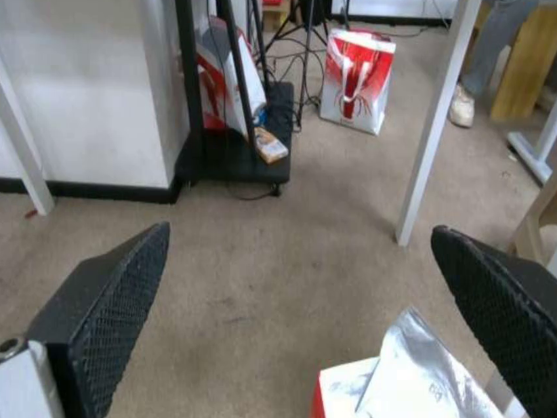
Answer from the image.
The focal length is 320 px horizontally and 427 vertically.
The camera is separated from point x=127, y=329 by 8.3 cm.
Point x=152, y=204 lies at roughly 111.4 cm from the camera.
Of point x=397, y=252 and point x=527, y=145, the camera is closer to point x=397, y=252.
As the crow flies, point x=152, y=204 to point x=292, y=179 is 51.8 cm.
